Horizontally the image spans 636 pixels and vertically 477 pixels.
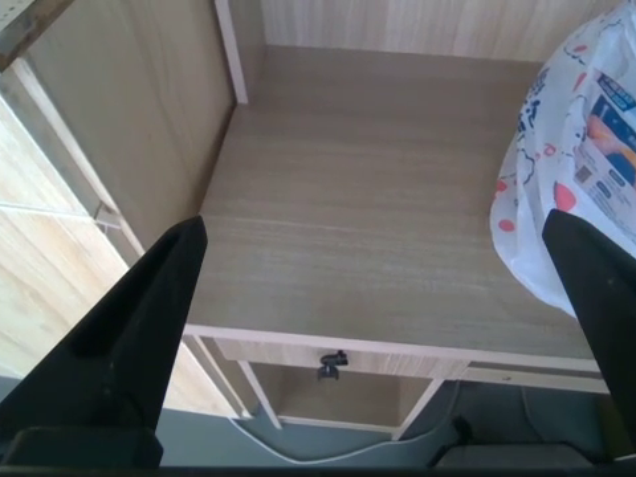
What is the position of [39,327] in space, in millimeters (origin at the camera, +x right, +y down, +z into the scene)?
(-391, 126, 622)

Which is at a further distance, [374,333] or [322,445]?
[322,445]

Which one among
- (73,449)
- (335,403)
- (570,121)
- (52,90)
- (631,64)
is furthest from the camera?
(335,403)

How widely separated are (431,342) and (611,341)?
319 millimetres

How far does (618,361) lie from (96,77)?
1.154 ft

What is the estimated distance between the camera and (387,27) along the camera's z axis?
63.1cm

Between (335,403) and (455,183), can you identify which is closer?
(455,183)

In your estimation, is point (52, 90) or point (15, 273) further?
point (15, 273)

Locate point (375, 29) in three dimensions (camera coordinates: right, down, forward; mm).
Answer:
(82, -299, 635)

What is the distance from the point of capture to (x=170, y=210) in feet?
1.520

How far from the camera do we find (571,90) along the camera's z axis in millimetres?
430

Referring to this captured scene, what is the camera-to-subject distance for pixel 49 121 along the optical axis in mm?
293

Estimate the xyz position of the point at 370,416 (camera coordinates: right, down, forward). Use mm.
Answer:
(110, 379, 924)

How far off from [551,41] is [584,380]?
1.507 feet

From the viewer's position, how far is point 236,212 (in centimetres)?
49.1

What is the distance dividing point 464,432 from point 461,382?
11.5 centimetres

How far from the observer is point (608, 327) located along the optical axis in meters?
0.097

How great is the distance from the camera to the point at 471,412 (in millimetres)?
1023

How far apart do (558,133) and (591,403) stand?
906 millimetres

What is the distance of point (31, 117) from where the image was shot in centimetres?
28.0

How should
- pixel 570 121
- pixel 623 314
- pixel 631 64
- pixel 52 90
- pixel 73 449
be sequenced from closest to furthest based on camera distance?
1. pixel 73 449
2. pixel 623 314
3. pixel 52 90
4. pixel 570 121
5. pixel 631 64

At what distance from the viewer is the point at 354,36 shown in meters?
0.648

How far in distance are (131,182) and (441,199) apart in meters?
0.324
